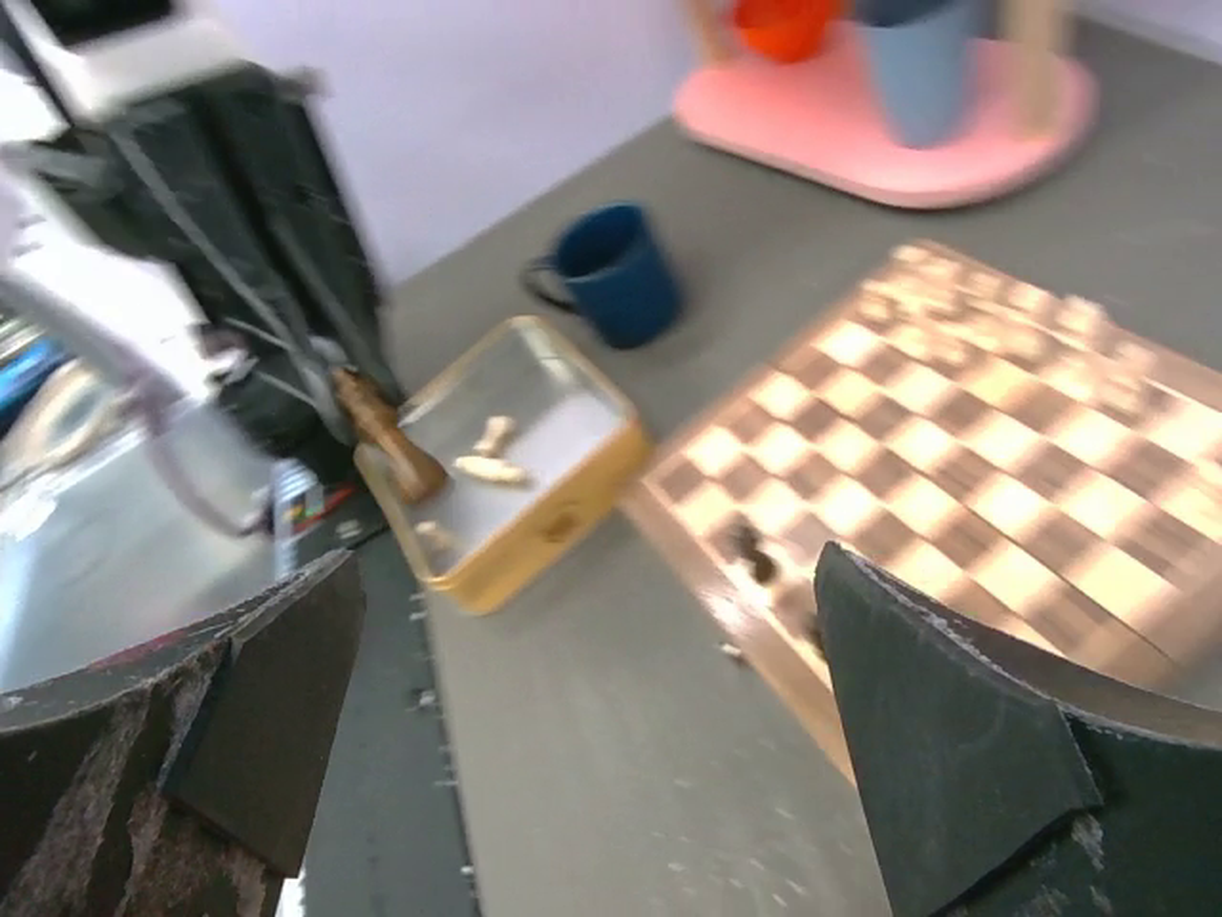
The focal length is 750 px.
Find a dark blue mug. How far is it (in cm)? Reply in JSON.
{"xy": [631, 268], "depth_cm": 56.3}
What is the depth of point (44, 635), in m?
0.749
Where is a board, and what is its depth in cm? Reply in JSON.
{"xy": [1051, 511], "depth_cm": 38.3}
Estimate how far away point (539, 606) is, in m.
0.517
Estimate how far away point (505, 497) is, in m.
0.586
